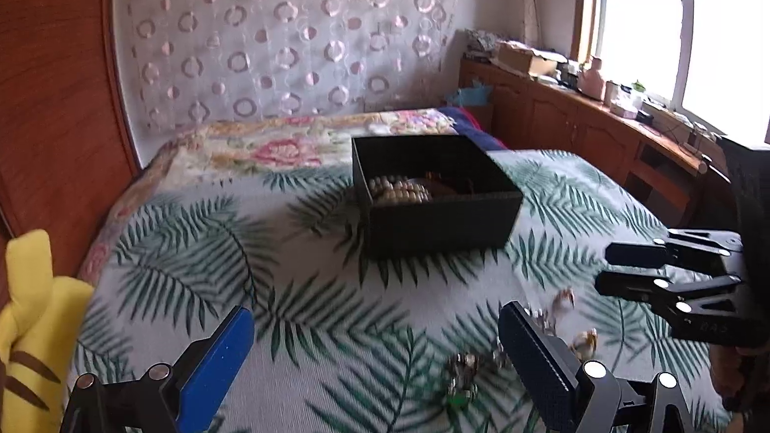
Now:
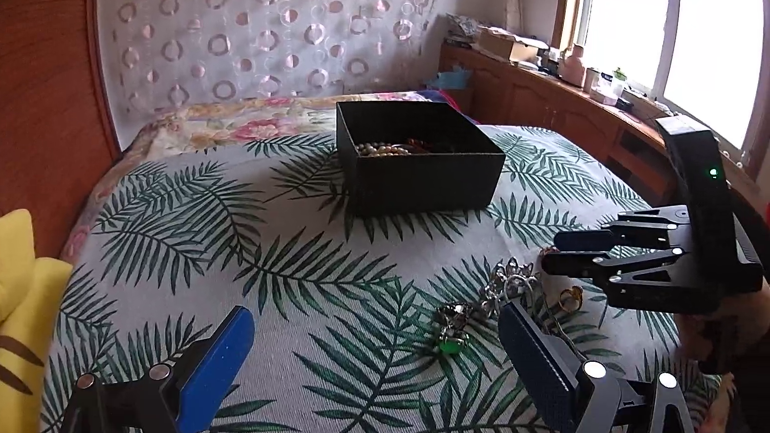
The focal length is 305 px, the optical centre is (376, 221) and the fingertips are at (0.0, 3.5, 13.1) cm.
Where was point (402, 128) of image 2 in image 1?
[419, 161]
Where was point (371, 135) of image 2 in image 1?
[387, 169]
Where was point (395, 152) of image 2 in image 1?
[411, 191]
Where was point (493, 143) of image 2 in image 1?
[512, 177]
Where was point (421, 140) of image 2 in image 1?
[438, 173]
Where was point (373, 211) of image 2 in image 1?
[388, 253]
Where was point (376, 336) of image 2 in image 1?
[386, 387]
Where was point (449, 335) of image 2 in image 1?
[459, 387]
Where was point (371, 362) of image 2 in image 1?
[380, 412]
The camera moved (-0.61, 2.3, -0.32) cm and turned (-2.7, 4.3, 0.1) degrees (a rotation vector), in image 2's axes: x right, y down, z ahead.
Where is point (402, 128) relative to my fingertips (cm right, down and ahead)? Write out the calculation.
Same point in image 1: (419, 161)
Lens distortion: too large to triangulate
Depth by eye ≈ 33.0 cm
Right of the camera ≈ 2.9 cm
Down from the camera ≈ -10.5 cm
Offset = (right, down, depth) − fingertips = (2.9, -10.5, 33.0) − (0.0, 3.5, 13.1) = (2.9, -14.0, 19.9) cm
Would closing now pinch that exact spot? no
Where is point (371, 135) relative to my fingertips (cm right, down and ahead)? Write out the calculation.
Same point in image 1: (387, 169)
Lens distortion: too large to triangulate
Depth by eye ≈ 32.6 cm
Right of the camera ≈ -0.6 cm
Down from the camera ≈ -9.5 cm
Offset = (right, down, depth) − fingertips = (-0.6, -9.5, 32.6) − (0.0, 3.5, 13.1) = (-0.6, -13.0, 19.5) cm
Would closing now pinch that exact spot? no
